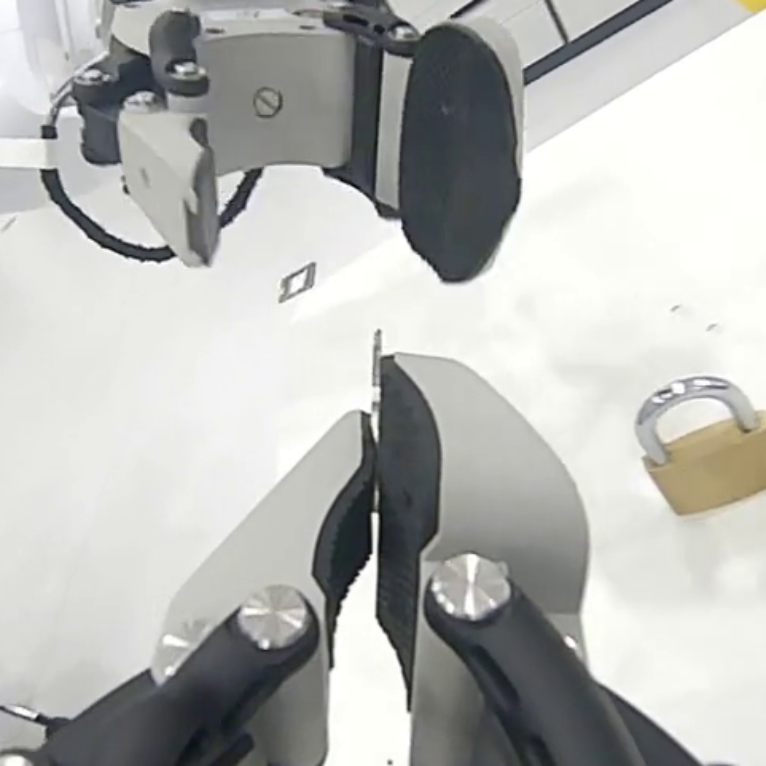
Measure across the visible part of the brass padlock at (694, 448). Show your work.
Actual size ≈ 4.3 cm
Edges: (648, 472), (765, 413)
Apparent size = √((765 − 648)² + (472 − 413)²) = 131 px
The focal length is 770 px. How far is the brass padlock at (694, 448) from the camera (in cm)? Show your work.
Distance = focal length × actual size / apparent size = 770 × 4.3 / 131 = 25.3 cm
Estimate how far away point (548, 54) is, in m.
2.292
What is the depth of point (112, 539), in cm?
211.5
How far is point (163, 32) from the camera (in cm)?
19.5
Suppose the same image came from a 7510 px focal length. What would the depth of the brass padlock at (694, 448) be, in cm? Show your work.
Distance = focal length × actual size / apparent size = 7510 × 4.3 / 131 = 246.5 cm
